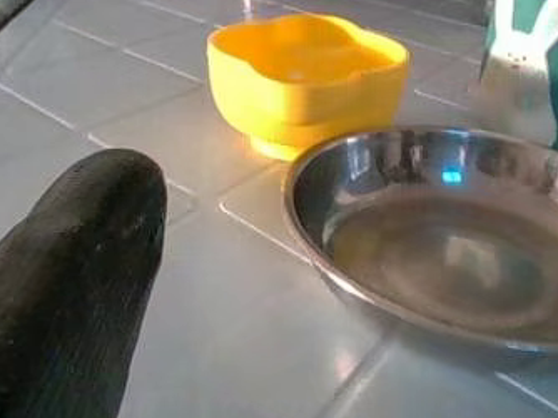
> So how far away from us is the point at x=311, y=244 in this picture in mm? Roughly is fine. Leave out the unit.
244
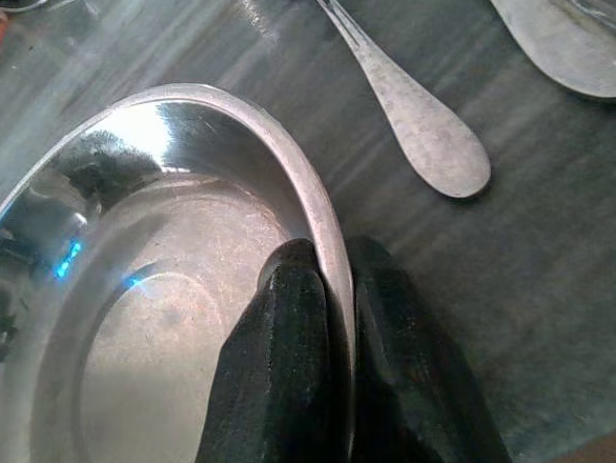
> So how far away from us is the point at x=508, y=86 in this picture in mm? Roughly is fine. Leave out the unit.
111
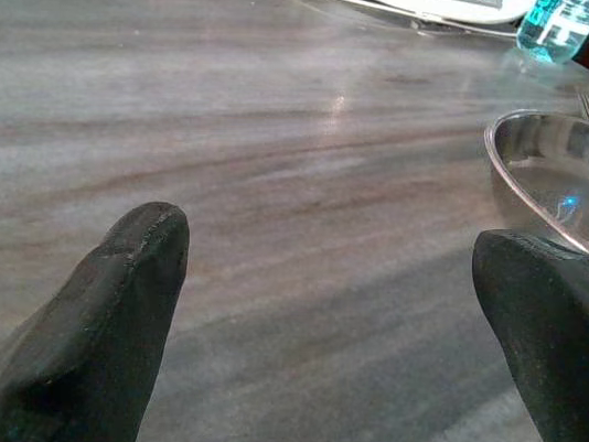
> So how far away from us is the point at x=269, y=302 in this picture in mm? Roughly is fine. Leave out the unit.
154
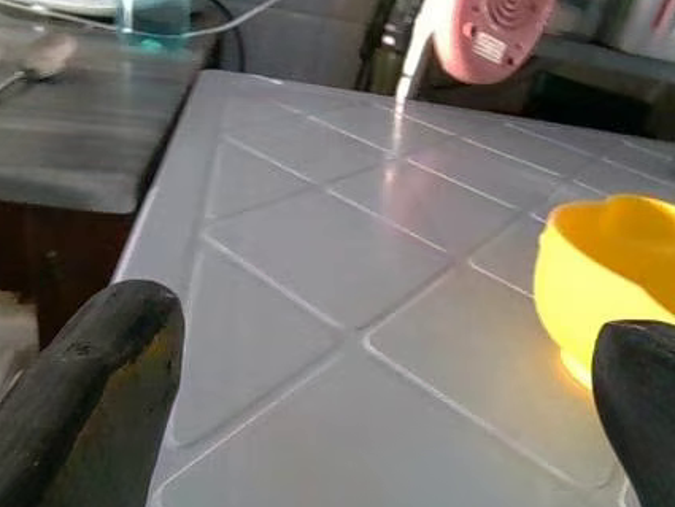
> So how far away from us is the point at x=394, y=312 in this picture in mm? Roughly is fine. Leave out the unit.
282
